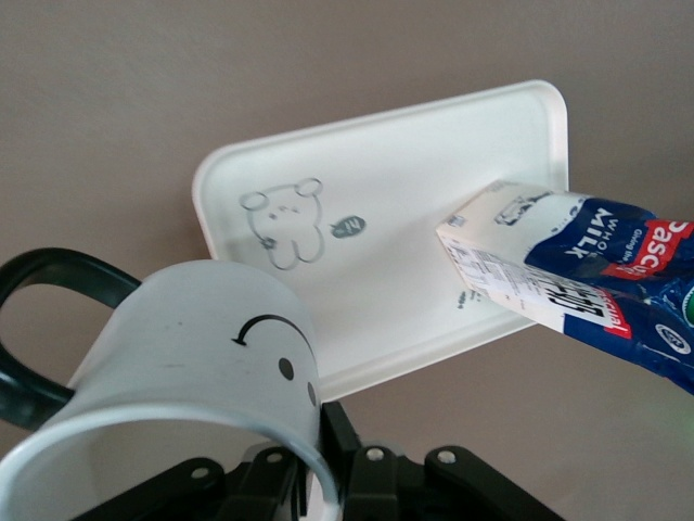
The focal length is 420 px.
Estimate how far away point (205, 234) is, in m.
0.290
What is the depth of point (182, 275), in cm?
15.7
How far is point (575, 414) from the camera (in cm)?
47.6
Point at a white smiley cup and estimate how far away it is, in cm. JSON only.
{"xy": [195, 337], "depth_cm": 12.5}
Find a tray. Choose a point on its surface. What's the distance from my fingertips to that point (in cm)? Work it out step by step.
Where the fingertips would meet: pixel (324, 424), depth ~ 16.4 cm
Tray: pixel (435, 163), depth ~ 33.7 cm
Ahead = object depth - fingertip depth = 33.7 - 16.4 = 17.3 cm
Right of the fingertips ~ 7.8 cm
Down from the fingertips ~ -14.4 cm
Total distance = sqrt(ahead**2 + right**2 + down**2) = sqrt(17.3**2 + 7.8**2 + (-14.4)**2) = 23.8 cm
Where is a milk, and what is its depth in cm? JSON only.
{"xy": [576, 271], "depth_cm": 23.0}
